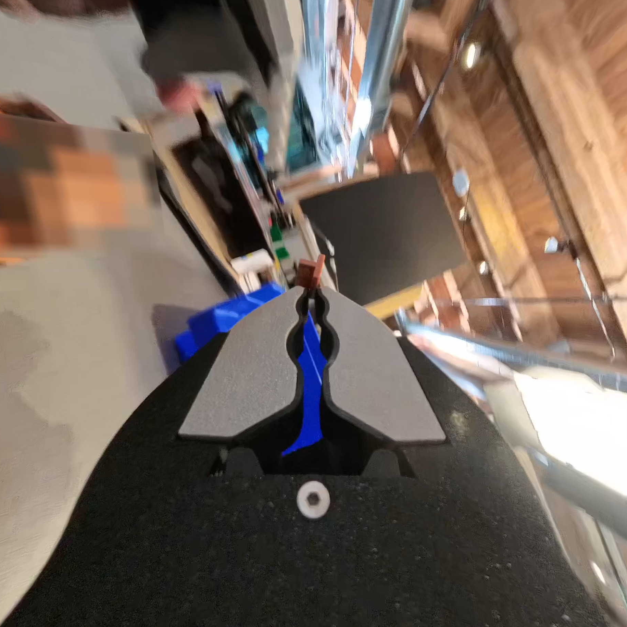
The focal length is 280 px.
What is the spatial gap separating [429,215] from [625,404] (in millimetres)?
531

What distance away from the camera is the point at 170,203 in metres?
0.345

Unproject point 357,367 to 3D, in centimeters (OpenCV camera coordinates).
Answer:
(1.3, 1.6, 8.4)

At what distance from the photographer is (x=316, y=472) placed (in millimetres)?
175

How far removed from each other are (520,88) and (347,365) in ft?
12.697

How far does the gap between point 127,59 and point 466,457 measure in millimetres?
596

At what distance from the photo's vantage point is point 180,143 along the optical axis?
0.471 metres

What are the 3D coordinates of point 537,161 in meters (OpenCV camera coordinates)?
(2.194, -1.489, 2.663)

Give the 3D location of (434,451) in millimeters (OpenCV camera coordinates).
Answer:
(27, 31, 63)

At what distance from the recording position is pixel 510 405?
70.7 cm

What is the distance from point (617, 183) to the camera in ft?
6.639

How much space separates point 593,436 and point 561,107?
2.657m

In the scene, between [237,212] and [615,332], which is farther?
[615,332]

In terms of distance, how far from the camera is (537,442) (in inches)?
27.51

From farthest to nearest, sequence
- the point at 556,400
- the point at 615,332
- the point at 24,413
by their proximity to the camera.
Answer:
the point at 615,332, the point at 556,400, the point at 24,413

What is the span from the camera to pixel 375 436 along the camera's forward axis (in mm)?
66

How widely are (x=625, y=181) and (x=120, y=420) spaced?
3.231m

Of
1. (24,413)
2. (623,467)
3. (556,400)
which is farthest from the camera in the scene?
(556,400)

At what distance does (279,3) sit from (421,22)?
15.725ft

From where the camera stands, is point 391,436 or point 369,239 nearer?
point 391,436

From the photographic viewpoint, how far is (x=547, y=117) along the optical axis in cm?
208.7

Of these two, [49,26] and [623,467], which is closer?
[49,26]

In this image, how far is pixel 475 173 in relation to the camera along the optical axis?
10.696ft
